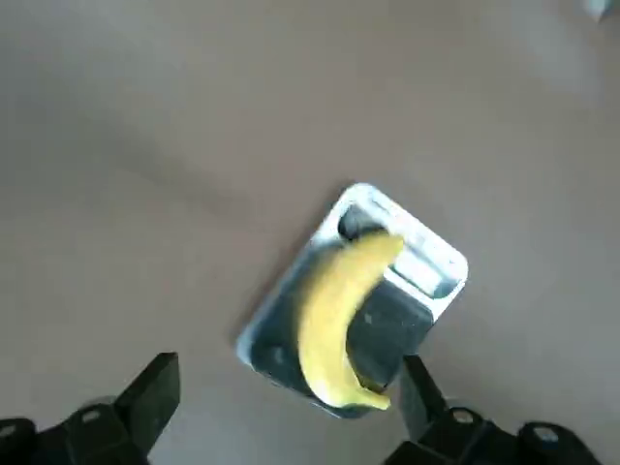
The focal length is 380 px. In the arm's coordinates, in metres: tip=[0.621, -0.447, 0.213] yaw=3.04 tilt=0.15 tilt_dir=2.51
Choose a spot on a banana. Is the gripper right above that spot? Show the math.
Banana: at (347, 276)
Going straight down, the gripper lands at: (279, 249)
Error right in the image ≈ 0.058 m
Error up in the image ≈ -0.018 m
Image right, in the arm's axes = (cos(yaw), sin(yaw)) = (cos(3.04), sin(3.04)) = (-0.995, 0.101)
Image up, in the arm's axes = (-sin(yaw), cos(yaw)) = (-0.101, -0.995)
Move = error right × image right + error up × image up = 0.058 × (-0.995, 0.101) + (-0.018) × (-0.101, -0.995) = (-0.056, 0.024) m
Goal = tip + move = (0.621, -0.447) + (-0.056, 0.024) = (0.565, -0.423) m
Length of the move = √((-0.056)² + 0.024²) = 0.061 m
Lined up (within 0.02 m)? 0.061 ≥ 0.02, so no
